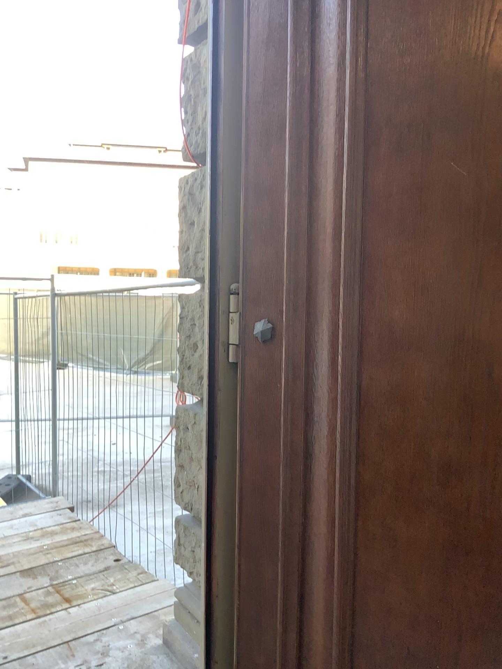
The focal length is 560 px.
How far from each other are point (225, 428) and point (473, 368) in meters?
0.72

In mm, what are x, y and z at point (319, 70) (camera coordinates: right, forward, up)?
(177, 1433, 659)

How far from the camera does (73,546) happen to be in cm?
354

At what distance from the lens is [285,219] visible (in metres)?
1.51

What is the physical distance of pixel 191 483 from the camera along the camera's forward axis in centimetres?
240

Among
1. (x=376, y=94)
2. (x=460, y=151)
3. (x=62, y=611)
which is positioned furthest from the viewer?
(x=62, y=611)

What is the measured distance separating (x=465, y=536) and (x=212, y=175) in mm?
1189

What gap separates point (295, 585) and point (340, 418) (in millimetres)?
490

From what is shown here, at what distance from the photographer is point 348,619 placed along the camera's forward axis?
4.73ft

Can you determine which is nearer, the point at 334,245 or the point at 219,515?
the point at 334,245

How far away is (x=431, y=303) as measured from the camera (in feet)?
4.38

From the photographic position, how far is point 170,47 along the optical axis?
2.44m

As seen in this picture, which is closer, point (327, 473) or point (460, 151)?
point (460, 151)

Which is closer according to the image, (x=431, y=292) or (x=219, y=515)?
(x=431, y=292)

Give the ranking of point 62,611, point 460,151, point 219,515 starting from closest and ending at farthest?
point 460,151
point 219,515
point 62,611

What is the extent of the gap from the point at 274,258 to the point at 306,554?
2.63ft

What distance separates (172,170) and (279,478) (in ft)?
4.97

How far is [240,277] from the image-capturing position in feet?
5.23

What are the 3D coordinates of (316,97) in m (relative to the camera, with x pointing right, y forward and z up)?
(0.17, 1.44, 0.60)

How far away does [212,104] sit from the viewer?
1.65 meters

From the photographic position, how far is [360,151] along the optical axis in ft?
4.60

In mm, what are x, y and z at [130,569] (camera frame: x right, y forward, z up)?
(-703, 3291, -1431)

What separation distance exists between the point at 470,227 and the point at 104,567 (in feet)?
9.61
